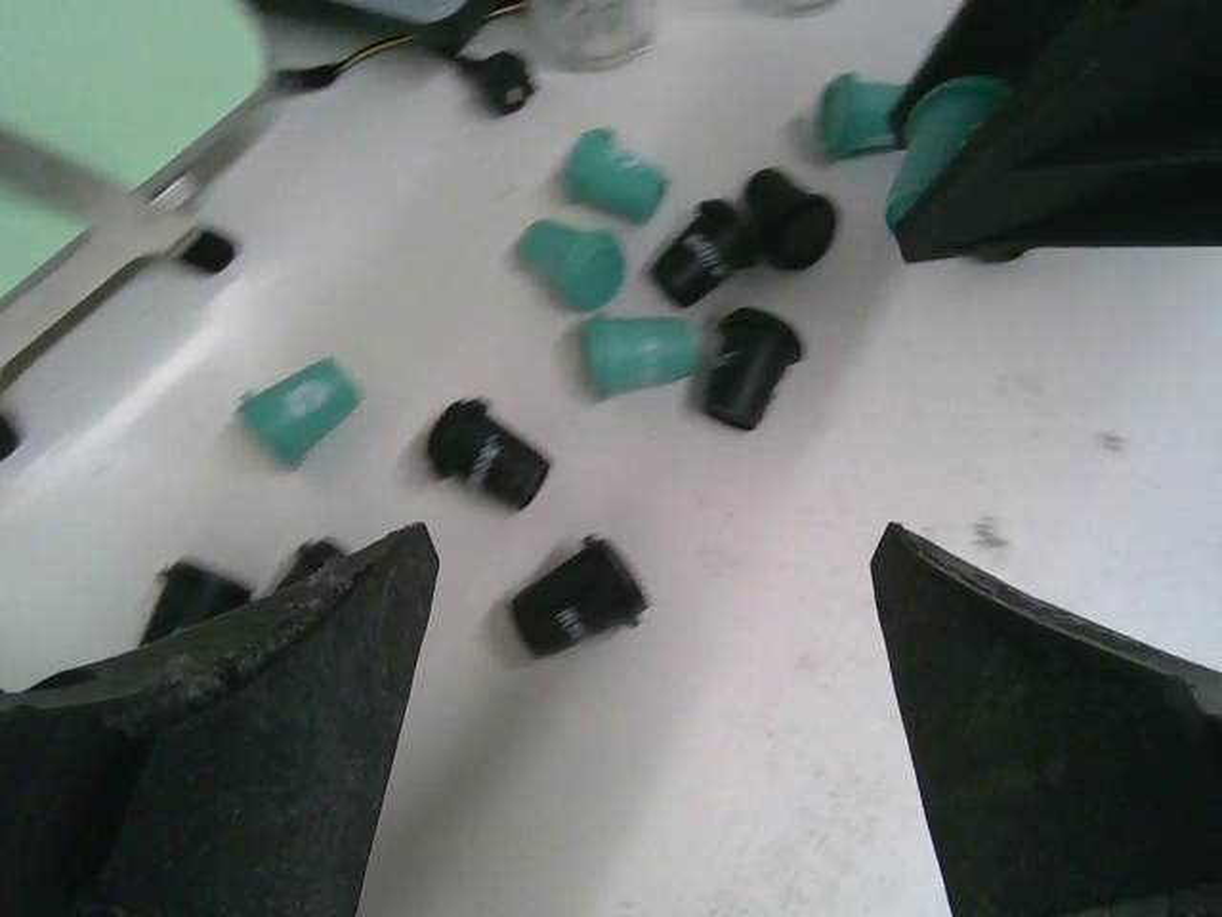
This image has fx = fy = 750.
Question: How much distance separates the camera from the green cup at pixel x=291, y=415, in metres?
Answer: That's 0.302 metres.

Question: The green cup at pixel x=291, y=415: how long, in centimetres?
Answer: Maybe 4.5 centimetres.

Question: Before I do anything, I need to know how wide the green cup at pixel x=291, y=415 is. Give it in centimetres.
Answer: I'd put it at 2.8 centimetres.

